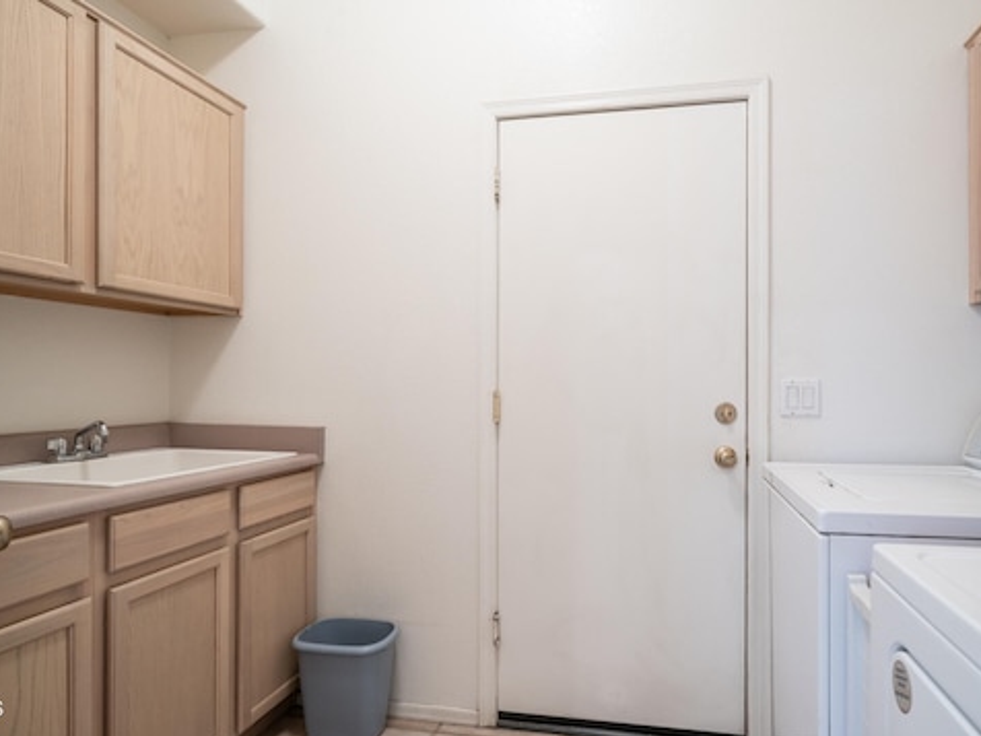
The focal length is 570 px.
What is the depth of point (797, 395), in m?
1.771
